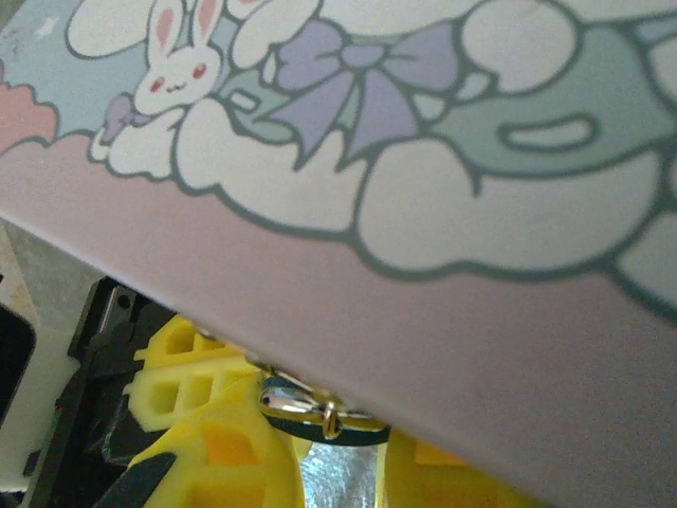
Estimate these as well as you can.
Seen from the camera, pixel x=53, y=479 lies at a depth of 11cm.
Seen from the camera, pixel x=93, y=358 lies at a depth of 14cm.
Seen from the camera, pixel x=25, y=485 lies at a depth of 12cm.
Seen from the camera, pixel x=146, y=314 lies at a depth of 14cm.
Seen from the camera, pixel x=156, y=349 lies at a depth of 13cm.
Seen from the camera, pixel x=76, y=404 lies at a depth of 13cm.
